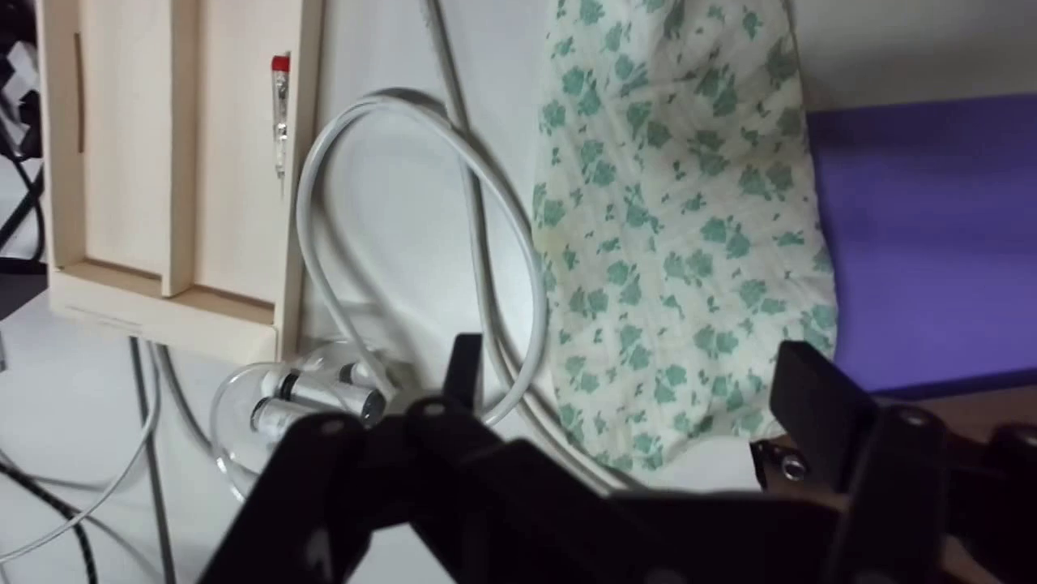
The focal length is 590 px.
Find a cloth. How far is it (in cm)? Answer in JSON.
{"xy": [680, 218], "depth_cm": 32.8}
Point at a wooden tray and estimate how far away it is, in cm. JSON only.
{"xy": [182, 145], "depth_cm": 40.1}
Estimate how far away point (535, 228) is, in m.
0.35
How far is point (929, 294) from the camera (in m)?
0.30
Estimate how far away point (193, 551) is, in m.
0.52
